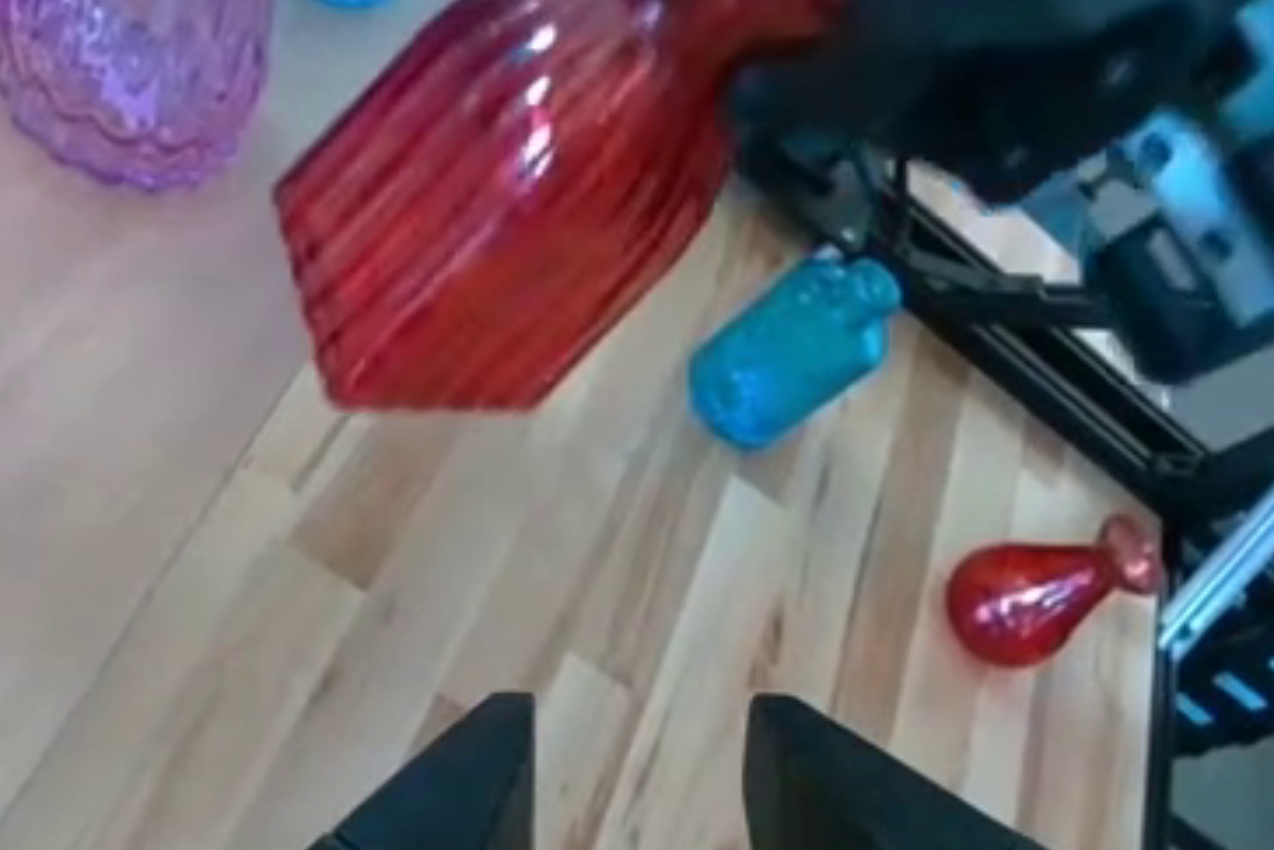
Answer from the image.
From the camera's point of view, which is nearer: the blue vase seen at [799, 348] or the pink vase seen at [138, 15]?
The pink vase is the nearer one.
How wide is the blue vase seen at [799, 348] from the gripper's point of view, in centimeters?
5.8cm wide.
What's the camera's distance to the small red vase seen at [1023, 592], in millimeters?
Close to 591mm.
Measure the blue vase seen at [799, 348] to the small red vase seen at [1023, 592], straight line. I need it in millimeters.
That's roughly 183mm.
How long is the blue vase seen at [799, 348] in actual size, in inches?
4.5in end to end.
